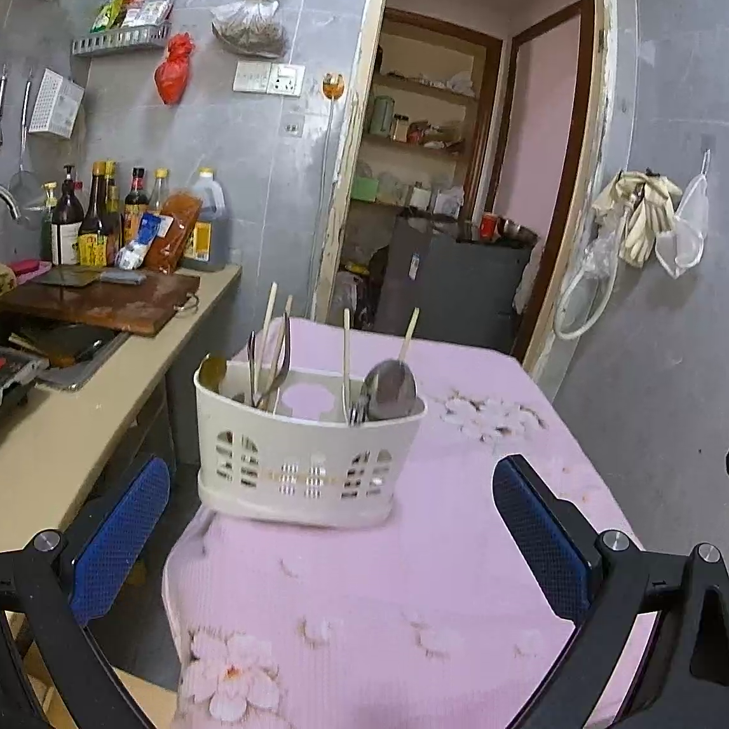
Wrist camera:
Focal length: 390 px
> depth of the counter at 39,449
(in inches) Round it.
13in.
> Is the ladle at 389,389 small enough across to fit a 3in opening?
Yes.
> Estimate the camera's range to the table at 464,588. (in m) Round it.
0.28m.
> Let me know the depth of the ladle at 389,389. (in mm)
294mm.
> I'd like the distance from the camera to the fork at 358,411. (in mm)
292mm.
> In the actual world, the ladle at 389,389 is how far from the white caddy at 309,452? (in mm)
77mm.
